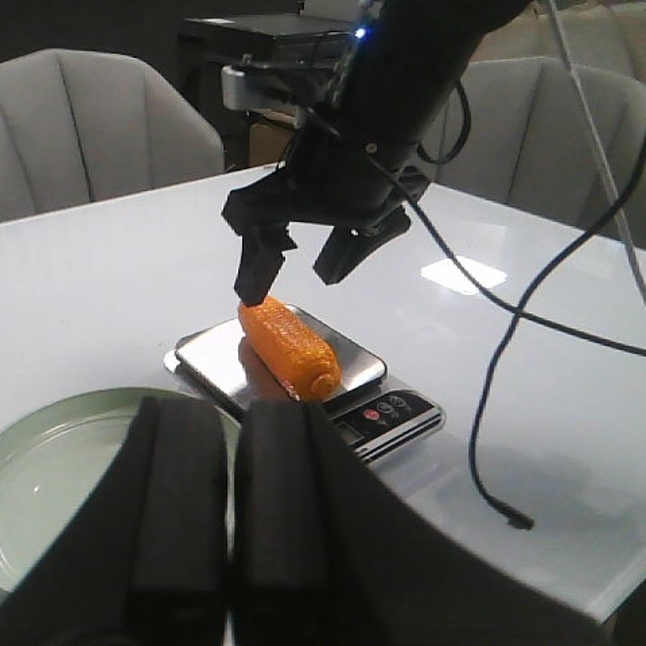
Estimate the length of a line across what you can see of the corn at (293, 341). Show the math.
True size ~ 4.4 cm
Edges: (266, 365), (309, 328)
Apparent size = sqrt((309 - 266)**2 + (365 - 328)**2) = 57 px
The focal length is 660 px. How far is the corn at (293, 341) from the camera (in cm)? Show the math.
Distance from the camera = focal length * true size / apparent size = 660 * 4.4 / 57 = 50.9 cm
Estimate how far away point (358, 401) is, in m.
0.518
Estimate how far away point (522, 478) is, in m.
0.478
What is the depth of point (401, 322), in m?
0.672
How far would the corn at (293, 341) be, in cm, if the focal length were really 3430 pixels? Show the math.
Distance from the camera = focal length * true size / apparent size = 3430 * 4.4 / 57 = 264.8 cm
